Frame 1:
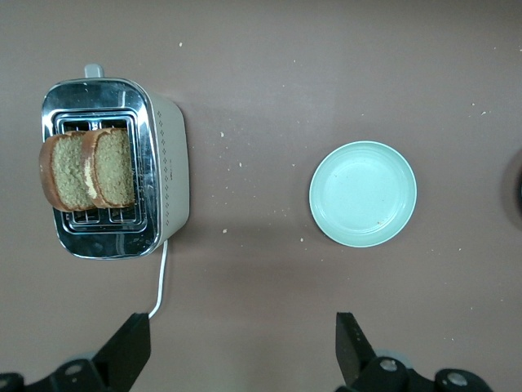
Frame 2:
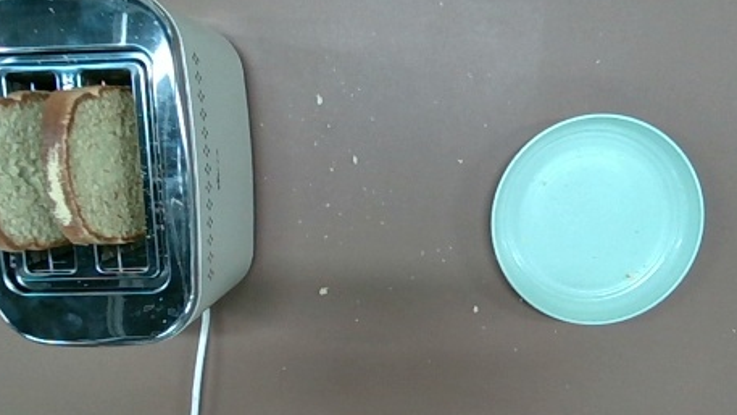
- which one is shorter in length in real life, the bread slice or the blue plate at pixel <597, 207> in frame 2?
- The bread slice.
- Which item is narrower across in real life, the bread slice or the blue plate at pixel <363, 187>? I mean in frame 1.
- The bread slice.
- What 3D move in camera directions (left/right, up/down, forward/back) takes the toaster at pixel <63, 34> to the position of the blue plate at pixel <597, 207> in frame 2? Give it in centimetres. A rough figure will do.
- 41 centimeters right; 11 centimeters down; 18 centimeters forward.
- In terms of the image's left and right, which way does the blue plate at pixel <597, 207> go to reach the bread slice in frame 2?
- Left.
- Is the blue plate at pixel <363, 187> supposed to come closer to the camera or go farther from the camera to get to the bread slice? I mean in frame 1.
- Closer.
